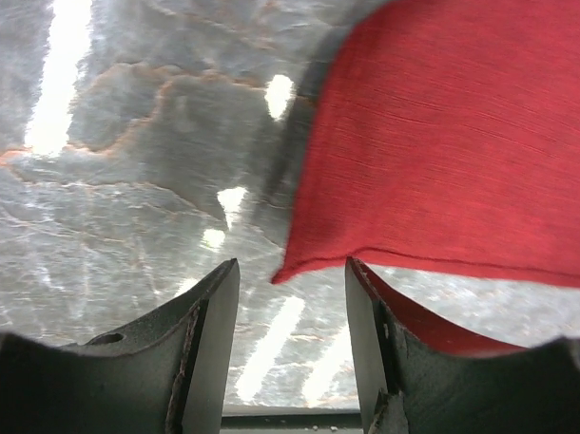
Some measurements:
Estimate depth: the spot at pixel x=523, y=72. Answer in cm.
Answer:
16.0 cm
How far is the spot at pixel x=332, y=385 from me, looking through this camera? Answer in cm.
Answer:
24.8 cm
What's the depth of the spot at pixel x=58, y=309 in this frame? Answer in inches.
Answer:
6.3 in
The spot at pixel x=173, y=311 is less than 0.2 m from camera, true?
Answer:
yep
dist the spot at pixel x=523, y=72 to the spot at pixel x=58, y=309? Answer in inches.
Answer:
8.9 in
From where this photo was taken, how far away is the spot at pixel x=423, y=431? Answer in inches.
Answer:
2.6 in
